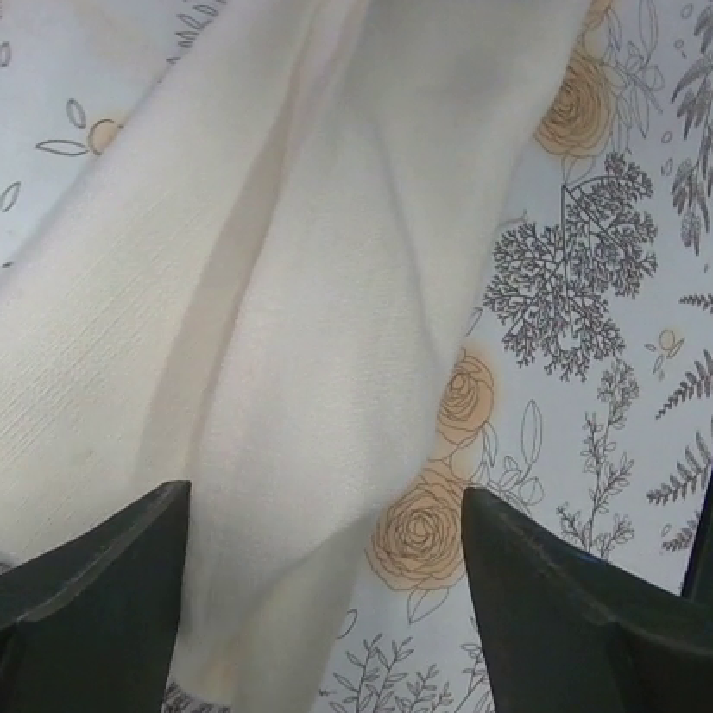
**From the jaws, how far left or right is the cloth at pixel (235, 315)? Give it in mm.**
23 mm to the left

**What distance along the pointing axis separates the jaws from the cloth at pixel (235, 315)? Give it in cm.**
4.5 cm

